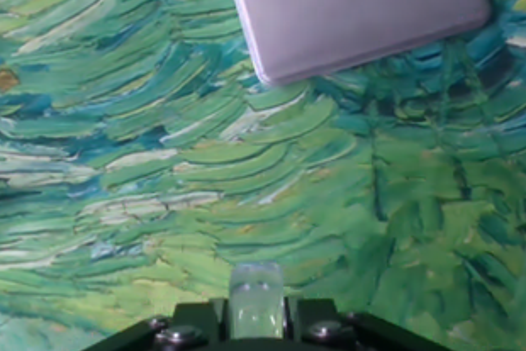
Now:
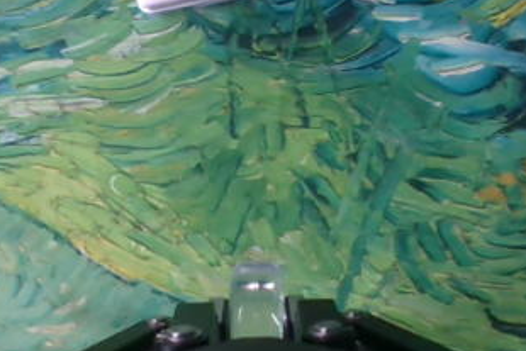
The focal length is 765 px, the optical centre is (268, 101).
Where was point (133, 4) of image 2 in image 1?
[245, 75]
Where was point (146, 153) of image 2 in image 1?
[276, 250]
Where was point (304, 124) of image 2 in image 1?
[464, 196]
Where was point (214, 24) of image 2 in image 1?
[346, 91]
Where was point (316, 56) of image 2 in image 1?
[472, 117]
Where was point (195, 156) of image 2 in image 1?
[337, 247]
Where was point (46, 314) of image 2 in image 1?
out of view
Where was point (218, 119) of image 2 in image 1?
[359, 201]
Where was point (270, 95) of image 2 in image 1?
[423, 167]
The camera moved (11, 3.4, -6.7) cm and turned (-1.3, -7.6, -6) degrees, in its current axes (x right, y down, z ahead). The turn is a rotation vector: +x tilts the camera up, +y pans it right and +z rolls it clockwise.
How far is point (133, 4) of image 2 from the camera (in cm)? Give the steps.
In image 1: (245, 75)
Lens distortion: small
Corrected for the turn = (245, 75) rotated by (1.3, 7.6, 6) degrees = (350, 60)
Disparity in x = 350 − 133 = 217 px
Pixels from centre = 350 − 268 = 82 px
Depth = (focal length × move right − pixels from centre × move ahead) / disparity = (765 × 11 − 82 × (-6.7)) / 217 = (8415 − (-549.4)) / 217 = 8964.4 / 217 = 41.3 cm
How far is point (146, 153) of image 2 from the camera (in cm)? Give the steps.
In image 1: (276, 250)
Lens distortion: small
Corrected for the turn = (276, 250) rotated by (1.3, 7.6, 6) degrees = (363, 239)
Disparity in x = 363 − 146 = 217 px
Pixels from centre = 363 − 268 = 95 px
Depth = (focal length × move right − pixels from centre × move ahead) / disparity = (765 × 11 − 95 × (-6.7)) / 217 = (8415 − (-636.5)) / 217 = 9051.5 / 217 = 41.7 cm
